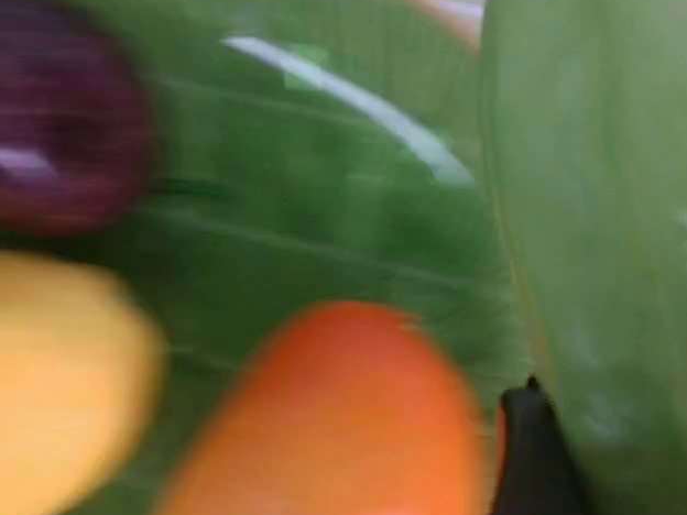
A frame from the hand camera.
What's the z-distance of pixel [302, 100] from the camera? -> 27.7 cm.
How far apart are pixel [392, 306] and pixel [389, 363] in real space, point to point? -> ~4.0 cm
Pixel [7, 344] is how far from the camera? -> 23.7 cm or so.
